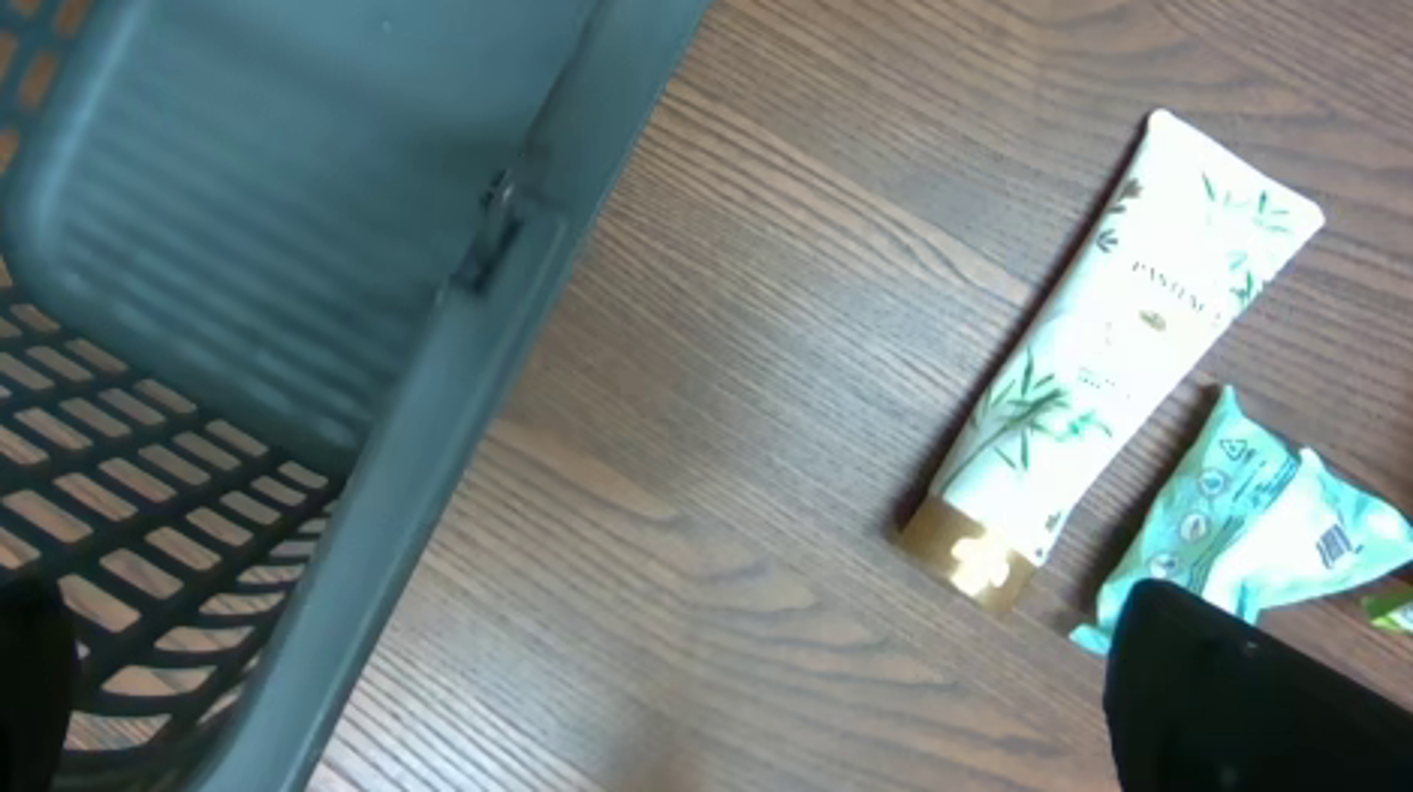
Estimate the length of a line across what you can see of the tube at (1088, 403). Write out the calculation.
Actual size ≈ 21.1 cm
Endpoints: (970, 594), (1240, 162)
Size in the image = √((1240 − 970)² + (594 − 162)²) = 509 px
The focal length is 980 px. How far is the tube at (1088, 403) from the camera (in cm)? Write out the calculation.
Distance = focal length × actual size ÷ size in the image = 980 × 21.1 ÷ 509 = 40.6 cm
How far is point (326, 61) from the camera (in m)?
0.453
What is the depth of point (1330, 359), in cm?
40.0
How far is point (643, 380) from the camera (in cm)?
43.4
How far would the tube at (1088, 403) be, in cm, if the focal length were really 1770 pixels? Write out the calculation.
Distance = focal length × actual size ÷ size in the image = 1770 × 21.1 ÷ 509 = 73.4 cm
